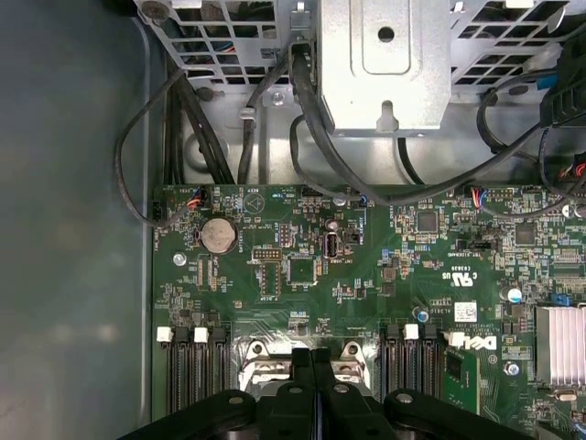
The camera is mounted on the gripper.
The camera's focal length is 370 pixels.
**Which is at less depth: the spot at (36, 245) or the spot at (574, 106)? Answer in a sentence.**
The spot at (36, 245) is closest.

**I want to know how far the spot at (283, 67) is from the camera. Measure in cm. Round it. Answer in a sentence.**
The camera is 19 cm from the spot at (283, 67).

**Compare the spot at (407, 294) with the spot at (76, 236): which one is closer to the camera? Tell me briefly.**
Should be the spot at (76, 236).

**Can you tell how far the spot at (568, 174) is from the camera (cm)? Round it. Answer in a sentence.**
It's about 21 cm away.

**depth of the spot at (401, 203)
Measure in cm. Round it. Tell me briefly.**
Somewhere near 20 cm.

